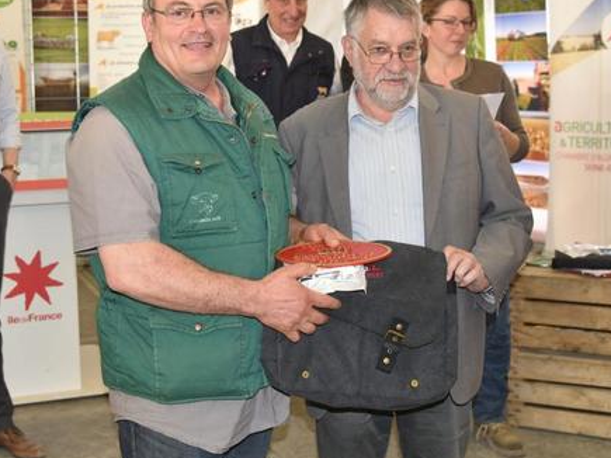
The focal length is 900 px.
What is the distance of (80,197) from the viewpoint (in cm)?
157

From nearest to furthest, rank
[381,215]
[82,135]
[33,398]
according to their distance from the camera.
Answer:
1. [82,135]
2. [381,215]
3. [33,398]

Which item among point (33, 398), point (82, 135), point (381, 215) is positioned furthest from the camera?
point (33, 398)

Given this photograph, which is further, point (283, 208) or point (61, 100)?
point (61, 100)

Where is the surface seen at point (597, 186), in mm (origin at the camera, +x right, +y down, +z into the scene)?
(2030, -304, 6465)

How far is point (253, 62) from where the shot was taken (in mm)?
3937

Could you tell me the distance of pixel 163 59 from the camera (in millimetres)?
1652

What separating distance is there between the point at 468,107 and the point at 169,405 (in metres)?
1.01

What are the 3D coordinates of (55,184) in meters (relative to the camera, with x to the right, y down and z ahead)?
(-1.05, -0.19, 3.71)

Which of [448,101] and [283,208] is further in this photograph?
[448,101]

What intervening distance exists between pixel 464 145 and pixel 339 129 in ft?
0.94

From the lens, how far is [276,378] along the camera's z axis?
5.63ft

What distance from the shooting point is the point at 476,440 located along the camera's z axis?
364 cm

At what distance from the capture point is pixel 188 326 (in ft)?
5.22

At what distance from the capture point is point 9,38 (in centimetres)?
611

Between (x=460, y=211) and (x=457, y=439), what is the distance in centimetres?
53

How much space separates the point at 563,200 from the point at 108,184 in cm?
551

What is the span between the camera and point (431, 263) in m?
1.84

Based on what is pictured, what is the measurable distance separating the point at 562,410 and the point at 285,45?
193 cm

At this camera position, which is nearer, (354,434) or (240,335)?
(240,335)

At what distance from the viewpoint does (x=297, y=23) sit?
3.98 m

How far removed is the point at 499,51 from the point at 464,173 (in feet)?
17.7

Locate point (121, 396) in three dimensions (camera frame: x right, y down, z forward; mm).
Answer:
(-345, 315, 1675)
